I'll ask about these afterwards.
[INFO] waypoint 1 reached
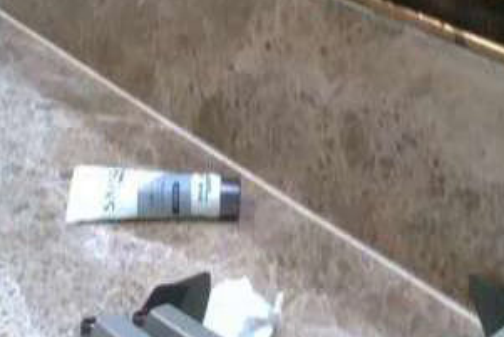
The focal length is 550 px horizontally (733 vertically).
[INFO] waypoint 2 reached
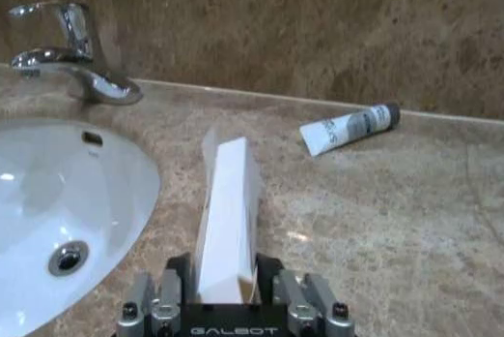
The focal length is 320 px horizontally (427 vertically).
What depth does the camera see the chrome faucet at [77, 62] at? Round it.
47 centimeters
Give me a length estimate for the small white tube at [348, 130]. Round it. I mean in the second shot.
12 centimeters
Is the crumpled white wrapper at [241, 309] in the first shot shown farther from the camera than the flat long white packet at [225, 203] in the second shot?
yes
